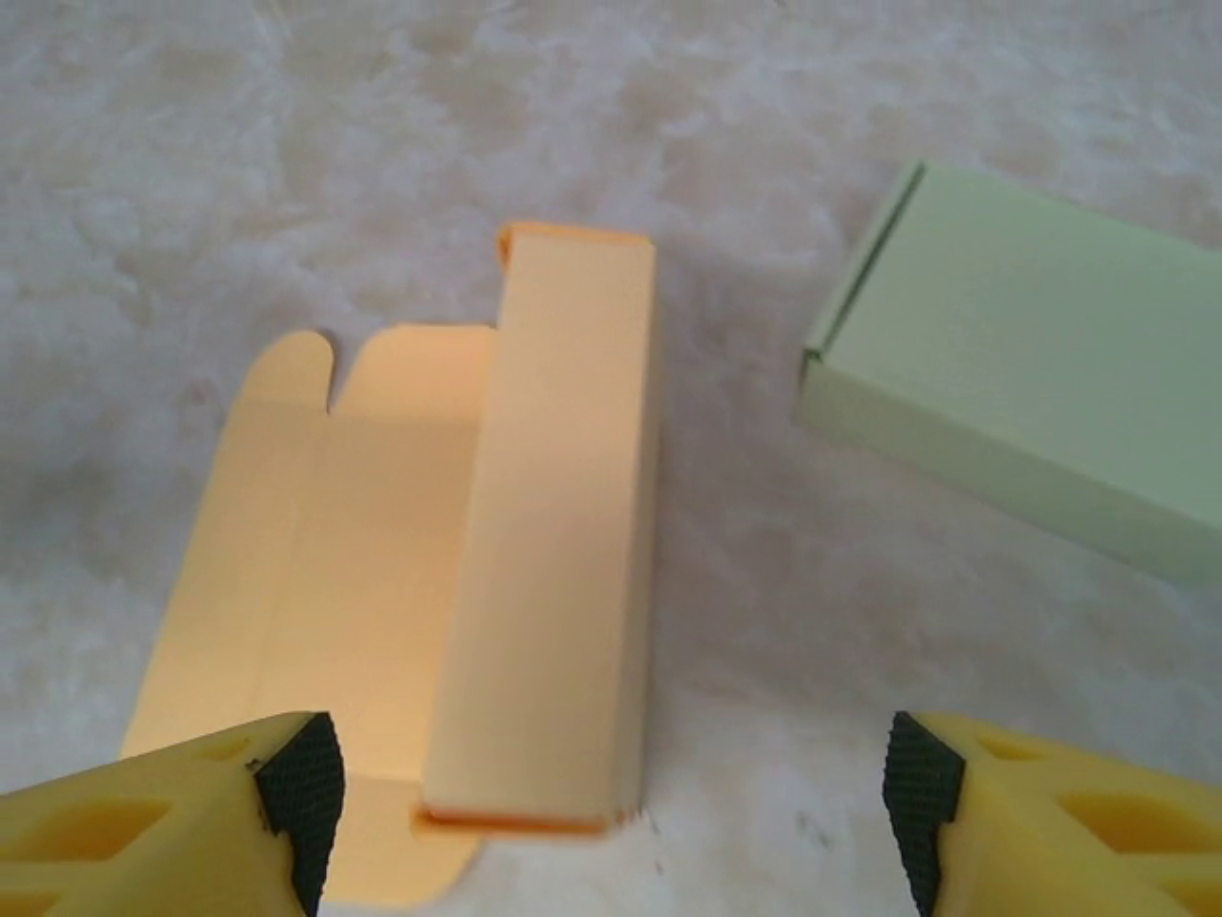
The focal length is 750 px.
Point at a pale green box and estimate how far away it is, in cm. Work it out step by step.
Position in the image: (1016, 342)
Endpoints: (999, 505), (1097, 215)
Size in the image = √((1097 - 999)² + (505 - 215)²) = 306 px
Physical size ≈ 11.2 cm
Depth = focal length · physical size / size in the image = 750 · 11.2 / 306 = 27.5 cm
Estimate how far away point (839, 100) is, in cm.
36.3
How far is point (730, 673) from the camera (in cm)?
25.9
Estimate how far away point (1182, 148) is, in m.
0.331
